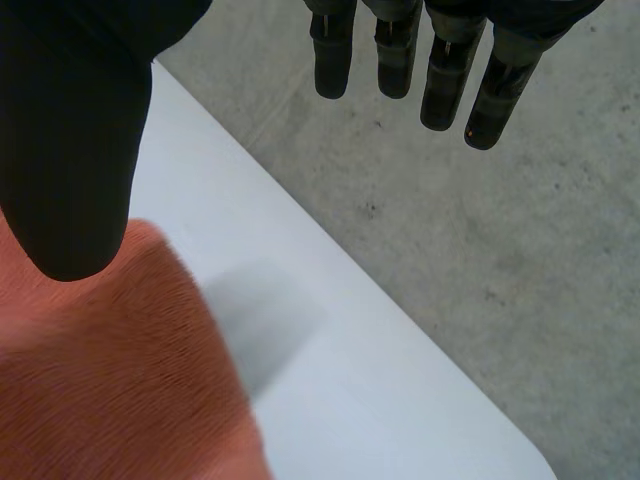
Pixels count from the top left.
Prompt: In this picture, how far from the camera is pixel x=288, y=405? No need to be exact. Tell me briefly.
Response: That's 12in.

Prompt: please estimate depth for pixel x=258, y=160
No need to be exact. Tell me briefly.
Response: That's 25in.

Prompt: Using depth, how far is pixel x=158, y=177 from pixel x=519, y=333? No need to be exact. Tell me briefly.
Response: 20in

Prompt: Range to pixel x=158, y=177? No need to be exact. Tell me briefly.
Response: It's roughly 16in from the lens.

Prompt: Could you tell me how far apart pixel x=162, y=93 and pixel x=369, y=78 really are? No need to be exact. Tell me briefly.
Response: Roughly 12in in a straight line.

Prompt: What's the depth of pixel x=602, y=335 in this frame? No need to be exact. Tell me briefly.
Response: I'd estimate 20in.

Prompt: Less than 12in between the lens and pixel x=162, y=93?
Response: no

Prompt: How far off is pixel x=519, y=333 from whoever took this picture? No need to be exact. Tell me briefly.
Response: The camera is 21in from pixel x=519, y=333.

